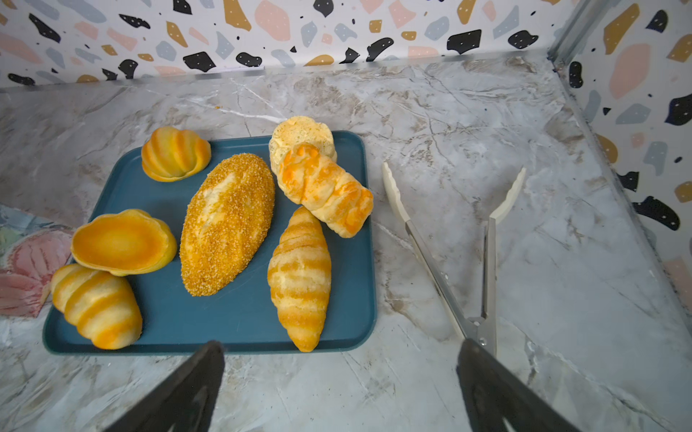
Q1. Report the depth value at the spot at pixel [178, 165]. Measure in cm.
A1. 33.1

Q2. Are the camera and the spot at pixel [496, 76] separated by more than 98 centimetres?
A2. Nope.

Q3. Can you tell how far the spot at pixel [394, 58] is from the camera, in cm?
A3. 46.0

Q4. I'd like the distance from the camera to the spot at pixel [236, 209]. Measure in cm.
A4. 25.8

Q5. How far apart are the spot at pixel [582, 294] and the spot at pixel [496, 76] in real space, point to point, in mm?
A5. 319

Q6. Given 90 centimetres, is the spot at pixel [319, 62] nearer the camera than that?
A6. Yep.

